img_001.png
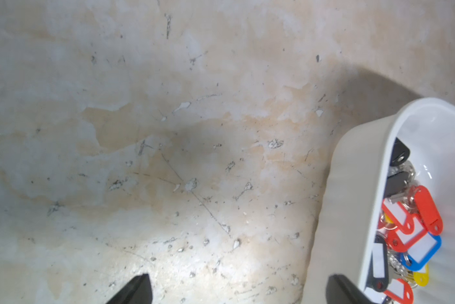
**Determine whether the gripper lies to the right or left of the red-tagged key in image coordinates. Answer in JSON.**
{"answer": "left"}

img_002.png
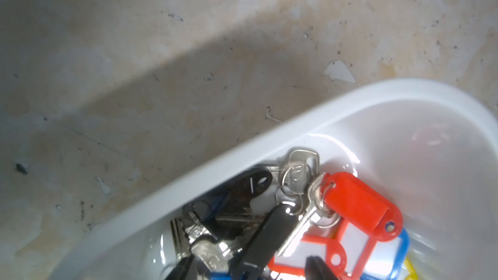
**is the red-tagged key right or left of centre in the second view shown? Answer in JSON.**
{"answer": "right"}

